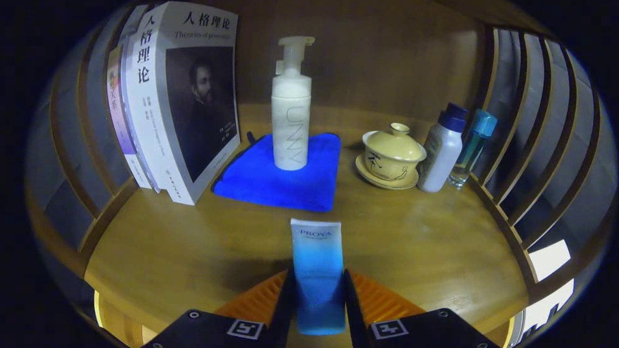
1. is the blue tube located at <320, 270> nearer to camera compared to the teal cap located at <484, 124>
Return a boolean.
true
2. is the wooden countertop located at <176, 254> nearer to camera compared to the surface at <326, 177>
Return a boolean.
true
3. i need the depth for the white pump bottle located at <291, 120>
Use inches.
Approximately 8 inches.
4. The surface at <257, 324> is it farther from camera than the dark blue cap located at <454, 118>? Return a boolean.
false
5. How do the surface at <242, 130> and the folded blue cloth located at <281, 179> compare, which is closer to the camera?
Closer: the folded blue cloth located at <281, 179>
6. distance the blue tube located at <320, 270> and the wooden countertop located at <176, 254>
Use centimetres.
Around 14 centimetres.
